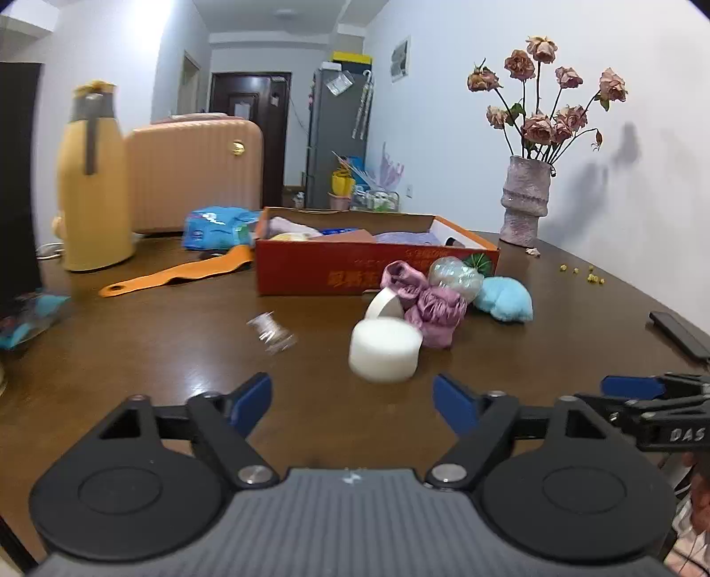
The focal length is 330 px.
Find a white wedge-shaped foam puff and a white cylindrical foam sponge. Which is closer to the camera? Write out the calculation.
White wedge-shaped foam puff: at (383, 304), depth ≈ 33.6 cm
White cylindrical foam sponge: at (385, 349), depth ≈ 25.5 cm
Compare the depths: 25.5 < 33.6
Closer to the camera: white cylindrical foam sponge
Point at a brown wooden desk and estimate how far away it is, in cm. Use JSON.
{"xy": [133, 355], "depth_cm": 25.2}
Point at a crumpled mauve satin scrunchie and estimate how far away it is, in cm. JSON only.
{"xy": [428, 306], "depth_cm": 33.0}
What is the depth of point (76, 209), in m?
0.36
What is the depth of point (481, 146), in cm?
129.8
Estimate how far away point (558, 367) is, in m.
0.29
